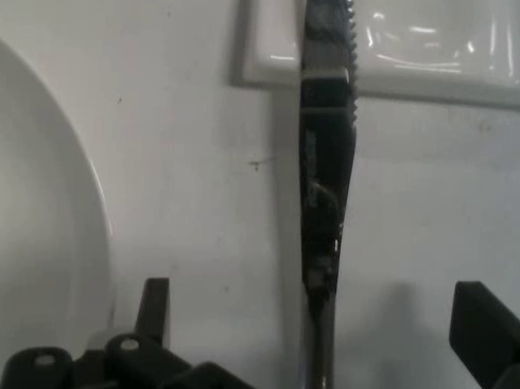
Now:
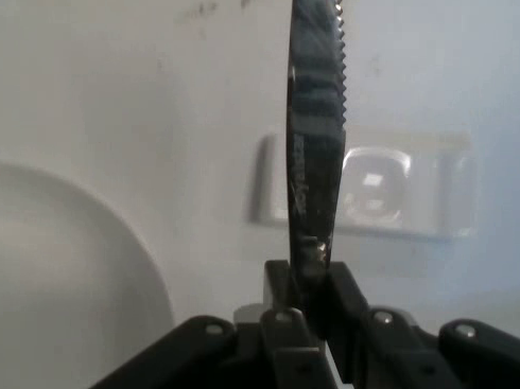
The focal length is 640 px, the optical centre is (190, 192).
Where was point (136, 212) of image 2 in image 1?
[59, 70]
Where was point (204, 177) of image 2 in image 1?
[160, 14]
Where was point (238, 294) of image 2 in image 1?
[215, 190]
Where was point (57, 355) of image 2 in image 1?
out of view
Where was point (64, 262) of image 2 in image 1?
out of view
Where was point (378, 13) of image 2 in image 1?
out of view
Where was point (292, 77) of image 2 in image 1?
moved
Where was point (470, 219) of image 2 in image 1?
out of view
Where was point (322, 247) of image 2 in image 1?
moved
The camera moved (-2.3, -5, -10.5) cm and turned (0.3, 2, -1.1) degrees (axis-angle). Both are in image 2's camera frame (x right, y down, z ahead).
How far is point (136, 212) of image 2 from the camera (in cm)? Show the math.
Match in image 1: (59, 70)
Lens distortion: small
With the camera's turn undone = (59, 70) rotated by (-0.3, -2, 1.1) degrees = (38, 70)
Shift in y = 70 - 212 = -142 px
Pixels from centre = 70 - 192 = -122 px
Depth = (focal length * move down - pixels from centre * move ahead) / shift = (640 * (-5) - (-122) * (-10.5)) / (-142) = (-3200 - 1281) / (-142) = -4481 / (-142) = 31.6 cm
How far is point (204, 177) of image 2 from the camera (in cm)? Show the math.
Match in image 1: (160, 14)
Lens distortion: small
With the camera's turn undone = (160, 14) rotated by (-0.3, -2, 1.1) degrees = (141, 16)
Shift in y = 16 - 177 = -161 px
Pixels from centre = 16 - 192 = -176 px
Depth = (focal length * move down - pixels from centre * move ahead) / shift = (640 * (-5) - (-176) * (-10.5)) / (-161) = (-3200 - 1848) / (-161) = -5048 / (-161) = 31.4 cm
